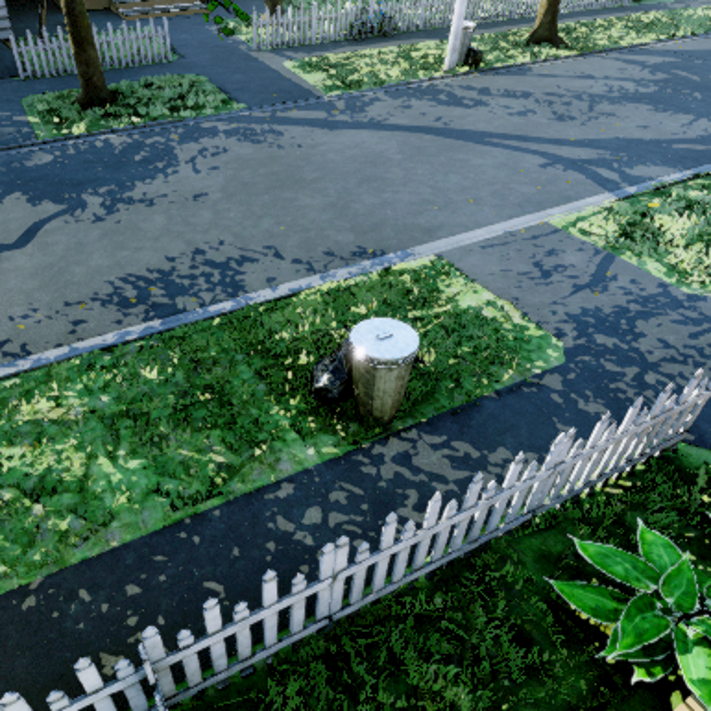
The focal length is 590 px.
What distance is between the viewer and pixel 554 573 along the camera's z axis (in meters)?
4.99

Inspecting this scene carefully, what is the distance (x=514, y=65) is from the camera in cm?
1716

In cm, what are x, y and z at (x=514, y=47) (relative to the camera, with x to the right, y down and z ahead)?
(466, -931, 1831)

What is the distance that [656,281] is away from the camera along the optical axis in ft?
28.6

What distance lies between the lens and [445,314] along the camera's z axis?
7.81 meters

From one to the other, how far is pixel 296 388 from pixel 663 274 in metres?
5.71

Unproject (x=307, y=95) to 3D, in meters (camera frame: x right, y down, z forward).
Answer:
(-1.26, -6.45, 14.44)

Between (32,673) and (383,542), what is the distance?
2.70 meters

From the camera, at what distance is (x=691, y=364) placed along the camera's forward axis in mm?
7353

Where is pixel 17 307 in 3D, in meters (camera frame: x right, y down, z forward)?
(-4.49, -0.64, 7.32)

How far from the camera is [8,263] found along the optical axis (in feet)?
26.4

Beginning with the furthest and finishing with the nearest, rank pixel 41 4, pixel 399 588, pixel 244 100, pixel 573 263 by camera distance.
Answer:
pixel 41 4 > pixel 244 100 > pixel 573 263 > pixel 399 588

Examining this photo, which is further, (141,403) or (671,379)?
(671,379)

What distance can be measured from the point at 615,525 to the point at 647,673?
4.96 feet

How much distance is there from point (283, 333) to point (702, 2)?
26.9m

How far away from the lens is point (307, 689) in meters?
4.17

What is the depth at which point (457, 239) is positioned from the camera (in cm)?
953

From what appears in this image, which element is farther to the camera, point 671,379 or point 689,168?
point 689,168

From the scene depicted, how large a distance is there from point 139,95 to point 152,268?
293 inches

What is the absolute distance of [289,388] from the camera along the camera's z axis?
6.51m

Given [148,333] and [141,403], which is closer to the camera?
[141,403]

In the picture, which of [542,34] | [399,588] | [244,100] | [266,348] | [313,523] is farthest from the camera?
[542,34]

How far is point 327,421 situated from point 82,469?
2467mm
